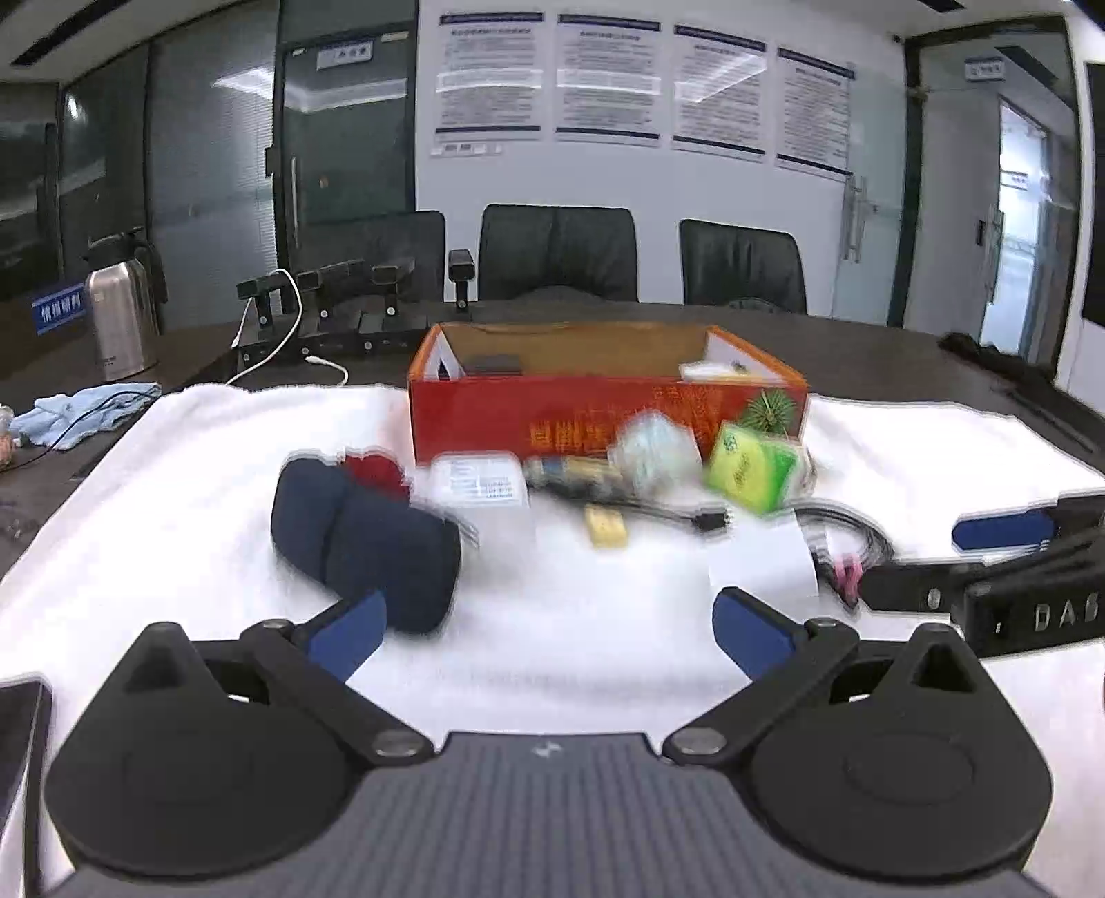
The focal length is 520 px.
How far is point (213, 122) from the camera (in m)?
2.150
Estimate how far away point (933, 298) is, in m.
2.836
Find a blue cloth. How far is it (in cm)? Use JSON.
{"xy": [112, 400], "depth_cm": 48.3}
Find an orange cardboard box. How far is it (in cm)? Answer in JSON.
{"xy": [581, 381], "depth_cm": 36.6}
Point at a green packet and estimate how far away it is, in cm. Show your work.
Position in the image: (757, 469)
Edges: (744, 507), (769, 436)
Apparent size = √((769 - 744)² + (507 - 436)²) = 75 px
Real size ≈ 5.3 cm
Distance = focal length · real size / apparent size = 520 · 5.3 / 75 = 36.7 cm
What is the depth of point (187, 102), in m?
2.036
